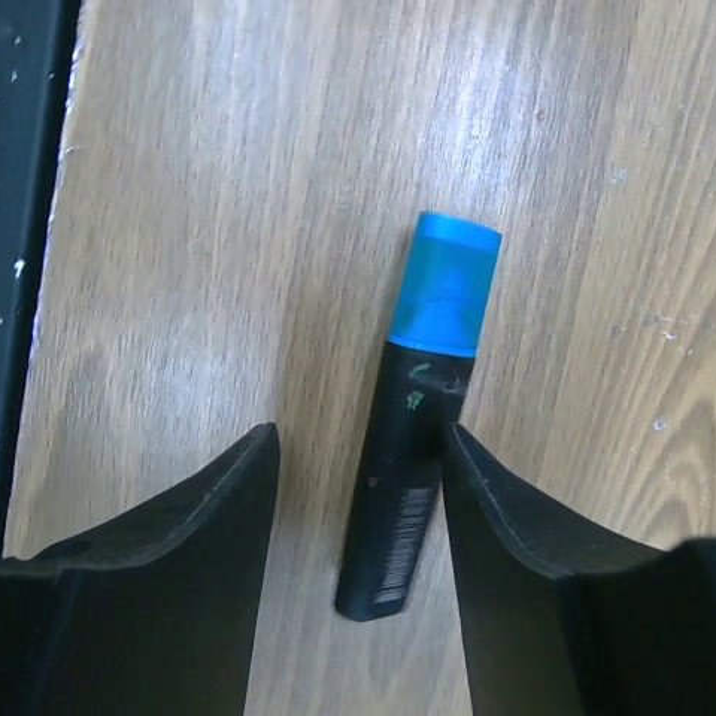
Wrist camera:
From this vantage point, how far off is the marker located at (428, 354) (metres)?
That's 0.141 m.

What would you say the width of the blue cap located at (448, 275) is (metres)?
Around 0.021 m, I'd say.

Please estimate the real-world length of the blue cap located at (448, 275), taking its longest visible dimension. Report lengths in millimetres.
Around 33 mm, longest side.

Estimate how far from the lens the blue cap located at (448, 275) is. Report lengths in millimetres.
141 mm.

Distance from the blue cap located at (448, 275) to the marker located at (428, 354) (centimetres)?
approx 2.0 cm

